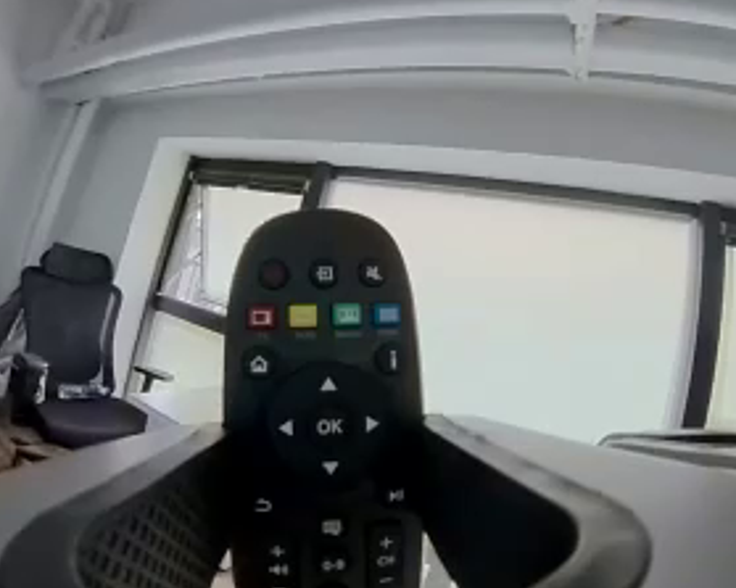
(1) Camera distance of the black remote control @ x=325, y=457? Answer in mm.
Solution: Depth: 104 mm.
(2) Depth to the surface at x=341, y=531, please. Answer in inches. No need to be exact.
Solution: That's 4 in.
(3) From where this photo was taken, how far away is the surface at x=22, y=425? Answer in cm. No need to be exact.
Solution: I'd say 116 cm.
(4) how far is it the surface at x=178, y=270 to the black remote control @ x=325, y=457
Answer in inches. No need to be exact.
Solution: Roughly 93 in.
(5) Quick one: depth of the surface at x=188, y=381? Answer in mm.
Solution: Approximately 2033 mm.
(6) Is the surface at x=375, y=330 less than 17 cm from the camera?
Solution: yes
